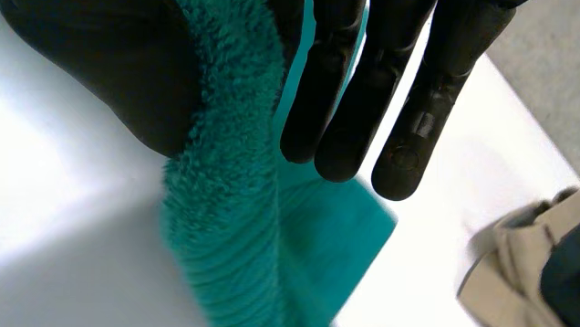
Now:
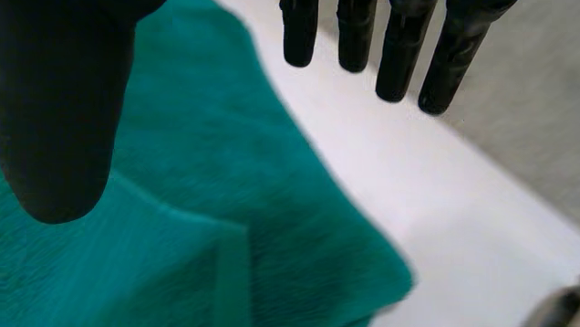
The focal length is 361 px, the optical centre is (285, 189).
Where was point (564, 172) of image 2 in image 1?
[577, 112]
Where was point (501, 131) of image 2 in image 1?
[531, 63]
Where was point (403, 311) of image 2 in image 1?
hidden
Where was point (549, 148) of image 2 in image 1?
[571, 86]
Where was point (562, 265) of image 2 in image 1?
[545, 189]
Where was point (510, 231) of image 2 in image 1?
[510, 152]
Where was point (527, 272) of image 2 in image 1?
[514, 186]
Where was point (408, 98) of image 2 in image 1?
hidden
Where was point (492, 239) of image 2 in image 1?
[494, 154]
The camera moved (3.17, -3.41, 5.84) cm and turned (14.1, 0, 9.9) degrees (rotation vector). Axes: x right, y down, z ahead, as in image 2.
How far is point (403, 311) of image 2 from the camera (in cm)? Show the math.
Same point in image 1: hidden, so can't triangulate
Estimated depth: about 26.8 cm
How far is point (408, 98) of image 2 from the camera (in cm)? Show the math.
Same point in image 1: hidden, so can't triangulate
Estimated depth: about 63.6 cm
